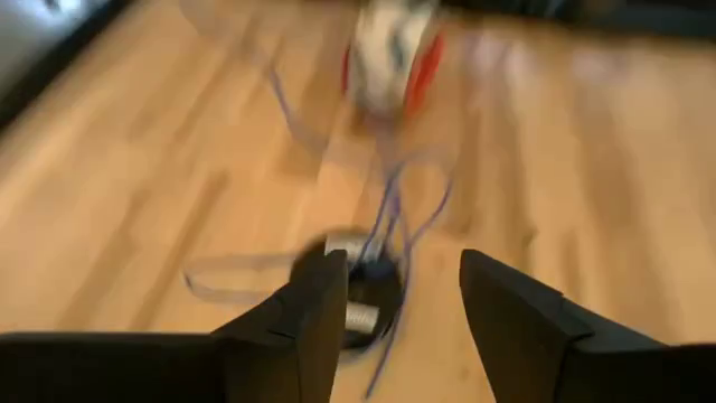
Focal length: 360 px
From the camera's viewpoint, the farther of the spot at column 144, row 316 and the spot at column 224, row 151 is the spot at column 224, row 151.
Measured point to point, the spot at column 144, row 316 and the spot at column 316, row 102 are 22 cm apart.
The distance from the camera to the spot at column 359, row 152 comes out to 31 cm.
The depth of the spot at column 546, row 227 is 28 cm.
